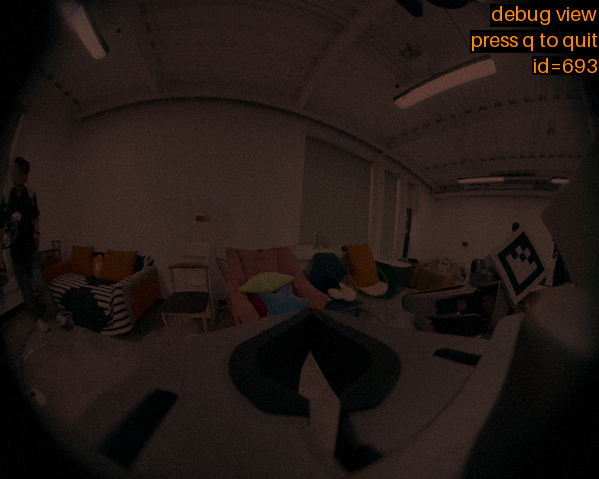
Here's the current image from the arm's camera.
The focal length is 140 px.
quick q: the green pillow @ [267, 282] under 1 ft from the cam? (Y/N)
N

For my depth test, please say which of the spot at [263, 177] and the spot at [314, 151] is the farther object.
the spot at [314, 151]

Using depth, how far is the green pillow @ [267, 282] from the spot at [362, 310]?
4.9 ft

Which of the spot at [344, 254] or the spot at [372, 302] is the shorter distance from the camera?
the spot at [344, 254]

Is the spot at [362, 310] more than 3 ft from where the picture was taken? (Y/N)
Y

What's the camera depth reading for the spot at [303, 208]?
6.7 ft

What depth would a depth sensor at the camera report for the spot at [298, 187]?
6.1 ft

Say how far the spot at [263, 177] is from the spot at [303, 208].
2.3 ft

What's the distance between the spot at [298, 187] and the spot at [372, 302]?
6.6 ft

